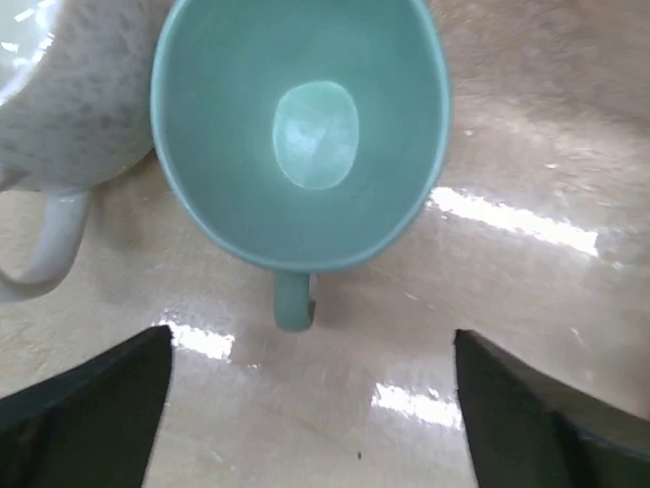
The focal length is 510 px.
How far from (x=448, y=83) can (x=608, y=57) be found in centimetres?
9.9

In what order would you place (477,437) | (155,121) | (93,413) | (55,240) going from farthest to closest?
(55,240), (155,121), (477,437), (93,413)

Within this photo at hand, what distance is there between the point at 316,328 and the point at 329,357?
0.01 m

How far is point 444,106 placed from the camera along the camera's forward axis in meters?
0.14

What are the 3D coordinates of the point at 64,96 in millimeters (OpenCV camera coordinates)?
(-67, -38, 133)

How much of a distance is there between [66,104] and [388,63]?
9.5 centimetres

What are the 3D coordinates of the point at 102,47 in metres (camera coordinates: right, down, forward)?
(-0.058, -0.051, 0.135)

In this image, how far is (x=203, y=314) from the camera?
211 mm

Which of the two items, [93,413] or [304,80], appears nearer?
[93,413]

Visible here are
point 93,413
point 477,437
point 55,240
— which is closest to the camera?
point 93,413

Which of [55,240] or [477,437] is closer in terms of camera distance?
[477,437]

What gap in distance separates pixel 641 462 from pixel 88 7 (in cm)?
14.6

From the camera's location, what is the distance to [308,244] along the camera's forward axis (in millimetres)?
160

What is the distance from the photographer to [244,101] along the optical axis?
184mm

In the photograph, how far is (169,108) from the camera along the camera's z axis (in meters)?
0.15

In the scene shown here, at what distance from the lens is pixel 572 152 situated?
0.20 m

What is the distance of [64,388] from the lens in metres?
0.10

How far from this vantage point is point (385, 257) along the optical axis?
0.20 metres

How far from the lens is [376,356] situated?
0.21m

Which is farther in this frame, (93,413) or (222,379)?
(222,379)

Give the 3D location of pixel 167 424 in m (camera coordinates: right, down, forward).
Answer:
(-0.066, 0.076, 0.214)

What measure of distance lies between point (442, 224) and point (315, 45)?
8.3 centimetres

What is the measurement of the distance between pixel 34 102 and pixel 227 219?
0.189ft
